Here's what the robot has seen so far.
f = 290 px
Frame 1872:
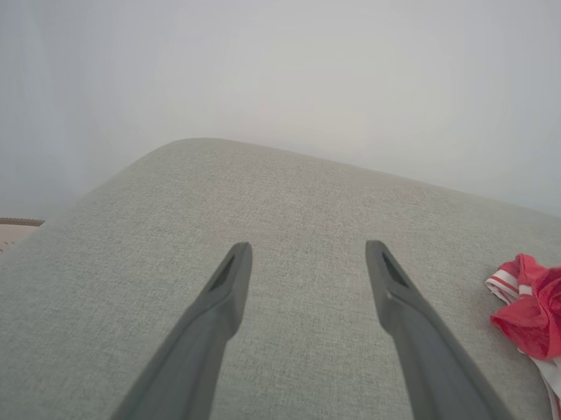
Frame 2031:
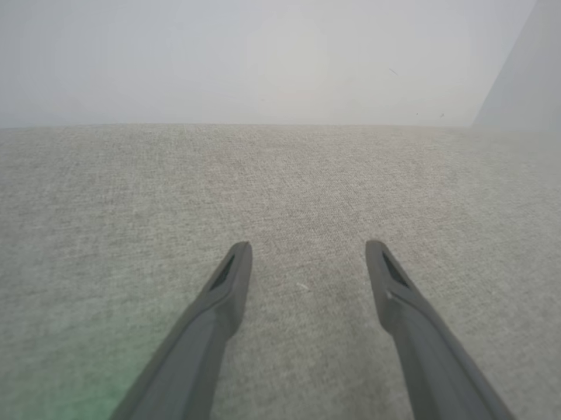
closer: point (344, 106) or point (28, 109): point (28, 109)
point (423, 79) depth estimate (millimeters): 467
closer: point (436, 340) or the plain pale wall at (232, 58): point (436, 340)
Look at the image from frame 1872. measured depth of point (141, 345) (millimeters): 200
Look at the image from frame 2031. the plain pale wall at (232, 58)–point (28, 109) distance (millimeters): 218
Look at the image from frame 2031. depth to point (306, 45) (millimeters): 364
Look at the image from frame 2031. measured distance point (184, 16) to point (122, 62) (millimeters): 81
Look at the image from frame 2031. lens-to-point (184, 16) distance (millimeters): 300
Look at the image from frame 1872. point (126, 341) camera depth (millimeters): 202
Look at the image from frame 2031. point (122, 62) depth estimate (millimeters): 307
